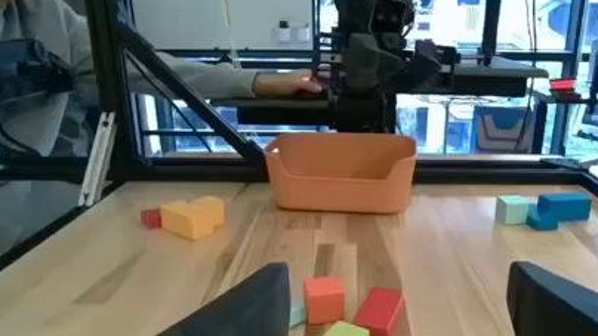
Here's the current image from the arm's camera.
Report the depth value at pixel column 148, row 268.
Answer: Pixel column 148, row 268 sits about 507mm away.
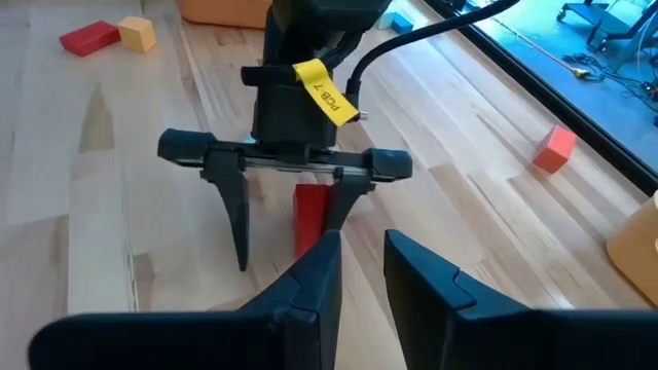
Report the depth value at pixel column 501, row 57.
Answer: Pixel column 501, row 57 sits about 580mm away.
